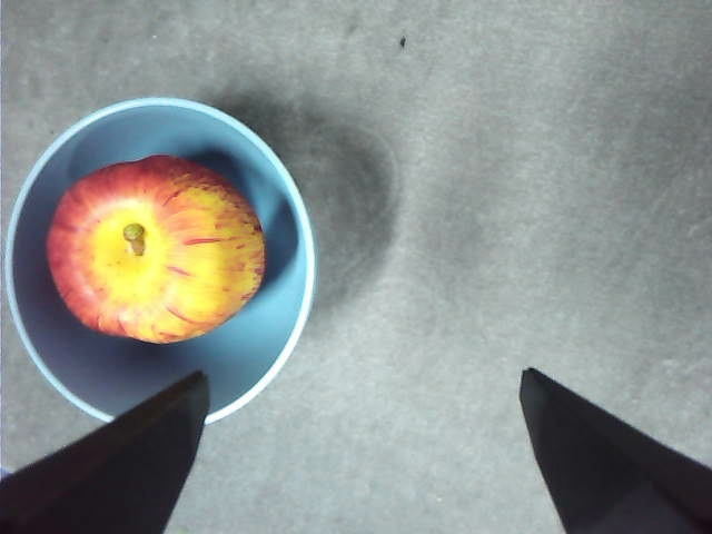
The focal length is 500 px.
- Of left or right, which half of the picture contains the apple?
= left
- After a horizontal flip of this photo, the apple would be on which side of the gripper: right or left?
= right
